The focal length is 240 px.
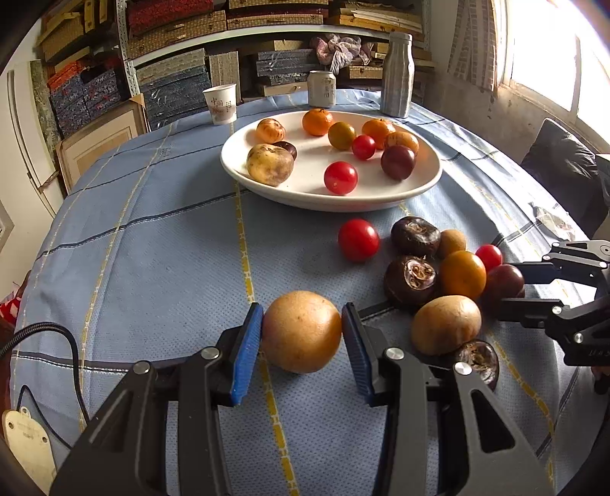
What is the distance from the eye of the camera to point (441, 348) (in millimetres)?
101

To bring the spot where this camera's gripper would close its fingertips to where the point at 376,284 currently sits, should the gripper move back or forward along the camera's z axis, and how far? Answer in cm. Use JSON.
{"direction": "forward", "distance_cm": 2.9}

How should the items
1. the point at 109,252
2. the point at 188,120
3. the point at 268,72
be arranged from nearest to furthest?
1. the point at 109,252
2. the point at 188,120
3. the point at 268,72

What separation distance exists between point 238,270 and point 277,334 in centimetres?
7.9

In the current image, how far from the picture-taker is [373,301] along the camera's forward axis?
150 mm

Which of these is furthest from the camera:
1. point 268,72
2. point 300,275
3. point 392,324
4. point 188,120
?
point 268,72

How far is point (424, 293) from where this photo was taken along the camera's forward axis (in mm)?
132

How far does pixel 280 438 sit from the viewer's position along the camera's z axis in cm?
9.4

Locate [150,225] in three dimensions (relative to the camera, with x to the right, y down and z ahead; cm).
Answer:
(-16.2, -2.8, 21.3)

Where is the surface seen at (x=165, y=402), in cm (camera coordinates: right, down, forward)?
(-4.9, 5.4, 6.0)

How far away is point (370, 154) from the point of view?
25.4 cm

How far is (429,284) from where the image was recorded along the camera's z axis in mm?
134

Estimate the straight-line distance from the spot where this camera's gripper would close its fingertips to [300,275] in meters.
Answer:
0.042

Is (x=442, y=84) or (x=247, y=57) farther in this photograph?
(x=442, y=84)

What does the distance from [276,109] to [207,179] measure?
0.319 m

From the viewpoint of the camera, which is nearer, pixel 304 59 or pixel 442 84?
pixel 304 59

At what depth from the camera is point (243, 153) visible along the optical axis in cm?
26.4

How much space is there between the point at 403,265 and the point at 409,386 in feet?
0.323

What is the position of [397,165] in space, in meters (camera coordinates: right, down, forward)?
(0.098, -0.088, 0.217)

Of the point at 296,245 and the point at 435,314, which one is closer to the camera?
the point at 435,314

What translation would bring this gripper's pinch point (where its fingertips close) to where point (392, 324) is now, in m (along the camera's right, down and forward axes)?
(0.059, 0.012, 0.008)

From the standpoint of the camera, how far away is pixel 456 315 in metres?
0.100

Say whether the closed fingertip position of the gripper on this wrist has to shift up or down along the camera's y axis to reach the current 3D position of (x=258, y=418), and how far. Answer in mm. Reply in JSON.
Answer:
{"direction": "down", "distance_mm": 56}

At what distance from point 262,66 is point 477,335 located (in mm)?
1411

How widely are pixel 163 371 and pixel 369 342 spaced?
8.1cm

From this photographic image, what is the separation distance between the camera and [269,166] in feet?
0.658

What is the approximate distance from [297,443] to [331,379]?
0.140ft
